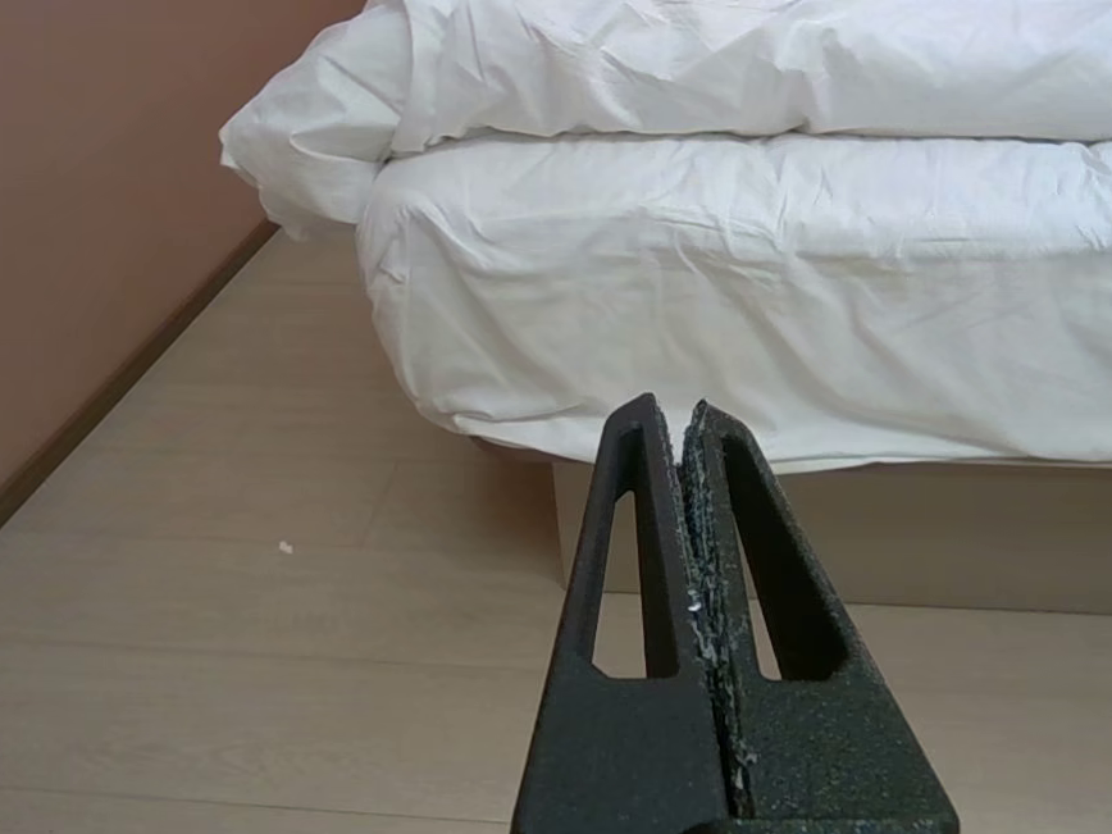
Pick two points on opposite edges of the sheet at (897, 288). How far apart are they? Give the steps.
Actual size: about 30.1 cm
Opposite edges: (896, 459), (898, 139)
Apparent size = sqrt((898 - 896)^2 + (459 - 139)^2) = 320 px
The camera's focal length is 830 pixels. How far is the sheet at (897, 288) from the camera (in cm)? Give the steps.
Distance from the camera = focal length * actual size / apparent size = 830 * 30.1 / 320 = 78.1 cm
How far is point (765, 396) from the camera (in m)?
0.824
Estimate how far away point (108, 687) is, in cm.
101.5
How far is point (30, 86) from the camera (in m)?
1.269
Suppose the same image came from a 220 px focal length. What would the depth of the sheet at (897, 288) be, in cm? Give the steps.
Distance from the camera = focal length * actual size / apparent size = 220 * 30.1 / 320 = 20.7 cm
